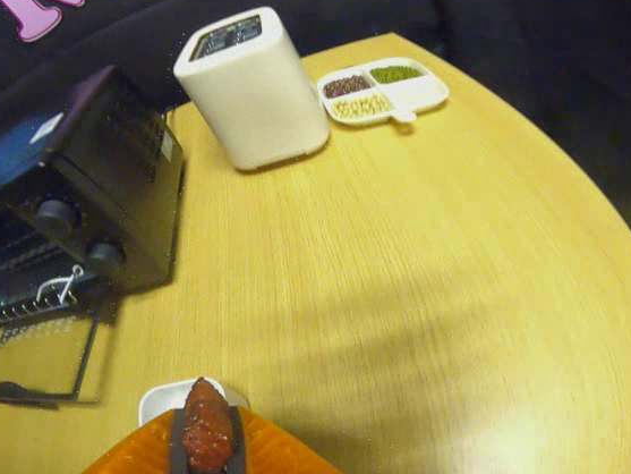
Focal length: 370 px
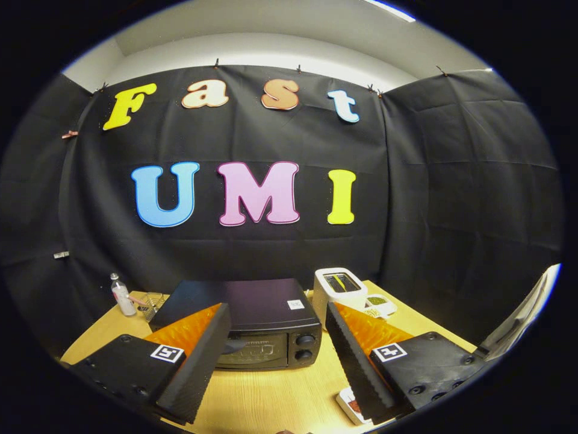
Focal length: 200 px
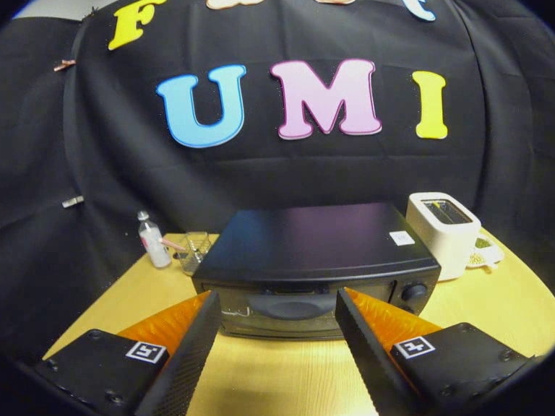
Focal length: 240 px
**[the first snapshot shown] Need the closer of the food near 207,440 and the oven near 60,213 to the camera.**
food

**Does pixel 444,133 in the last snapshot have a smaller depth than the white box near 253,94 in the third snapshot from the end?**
no

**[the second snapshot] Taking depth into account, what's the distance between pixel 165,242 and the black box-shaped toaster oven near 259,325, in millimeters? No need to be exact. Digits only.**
667

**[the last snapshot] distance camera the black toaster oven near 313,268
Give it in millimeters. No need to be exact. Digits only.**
272

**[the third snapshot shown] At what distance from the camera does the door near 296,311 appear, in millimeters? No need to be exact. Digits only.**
254

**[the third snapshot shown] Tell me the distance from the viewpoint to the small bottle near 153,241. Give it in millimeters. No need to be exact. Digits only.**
565

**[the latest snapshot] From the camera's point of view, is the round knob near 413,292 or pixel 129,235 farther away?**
pixel 129,235

